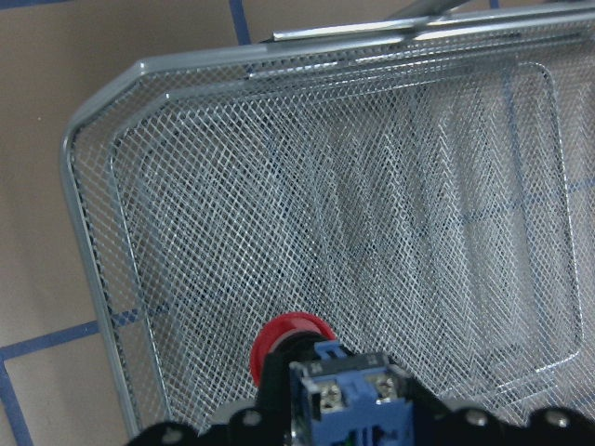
The spot at (273, 57) is how far from the spot at (105, 367) in cm? Format: JSON
=> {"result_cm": 27.9}
Is the spot at (129, 51) out past 41 centimetres from the camera? Format: JSON
=> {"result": false}
Could you tell me how far apart the spot at (19, 230) and the spot at (38, 52) really are in cm? Format: JSON
=> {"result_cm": 12.6}
So which is further, the spot at (535, 28) or the spot at (38, 52)? Format: JSON
=> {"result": "spot at (38, 52)"}
Given the spot at (19, 230) and the spot at (273, 57), return the one closer to the camera. Format: JSON
=> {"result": "spot at (273, 57)"}
What distance separates the spot at (105, 367) from the camera in cm? Format: JSON
=> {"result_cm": 33.2}
